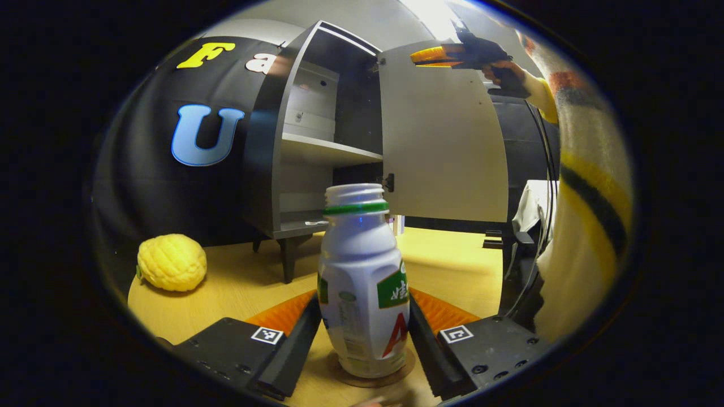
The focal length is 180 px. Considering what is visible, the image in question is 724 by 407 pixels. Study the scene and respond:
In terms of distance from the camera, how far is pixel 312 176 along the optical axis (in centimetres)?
66.4

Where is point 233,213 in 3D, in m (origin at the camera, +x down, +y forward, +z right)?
(0.035, 0.589, -0.506)

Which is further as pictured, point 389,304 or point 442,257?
point 442,257

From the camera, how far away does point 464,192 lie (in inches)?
15.81

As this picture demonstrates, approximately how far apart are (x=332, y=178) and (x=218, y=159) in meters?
0.496

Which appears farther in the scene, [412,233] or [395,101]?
[412,233]

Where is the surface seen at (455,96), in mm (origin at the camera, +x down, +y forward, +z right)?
(-349, 369, 267)

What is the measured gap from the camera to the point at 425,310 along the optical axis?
9.0cm

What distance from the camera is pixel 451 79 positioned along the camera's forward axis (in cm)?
36.1

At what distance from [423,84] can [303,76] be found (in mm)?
538

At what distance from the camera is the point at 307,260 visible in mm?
496

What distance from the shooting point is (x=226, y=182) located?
1.851ft

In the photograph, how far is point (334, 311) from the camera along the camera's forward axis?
0.287 ft

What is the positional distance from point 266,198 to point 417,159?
1.333ft

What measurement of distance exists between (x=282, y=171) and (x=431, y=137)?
49.7 cm

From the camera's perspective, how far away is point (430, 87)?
0.414 m

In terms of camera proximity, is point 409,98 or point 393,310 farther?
point 409,98

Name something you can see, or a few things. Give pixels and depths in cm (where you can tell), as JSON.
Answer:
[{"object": "bottle", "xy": [363, 282], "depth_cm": 8.0}, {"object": "table", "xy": [237, 288], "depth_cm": 28.2}, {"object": "yellow fruit", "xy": [171, 262]}, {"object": "round coaster", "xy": [374, 377]}, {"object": "striped sleeve", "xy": [583, 186]}, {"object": "cabinet door", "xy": [441, 146], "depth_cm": 42.9}]
